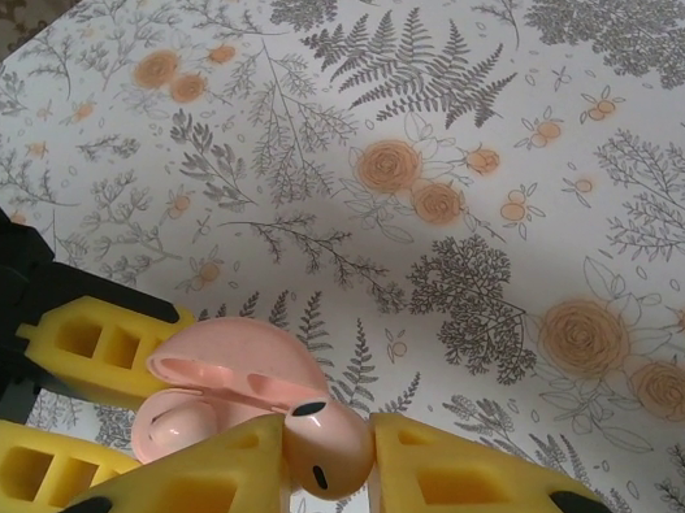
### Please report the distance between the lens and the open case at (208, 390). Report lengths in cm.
Around 12.7 centimetres.

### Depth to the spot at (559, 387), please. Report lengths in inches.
Around 9.9 inches.

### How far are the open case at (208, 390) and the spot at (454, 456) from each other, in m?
Around 0.073 metres.

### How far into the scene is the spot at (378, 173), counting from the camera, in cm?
Around 32.0 centimetres.

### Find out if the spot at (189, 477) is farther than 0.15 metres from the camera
No.

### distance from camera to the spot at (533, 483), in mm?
Around 67 millimetres.

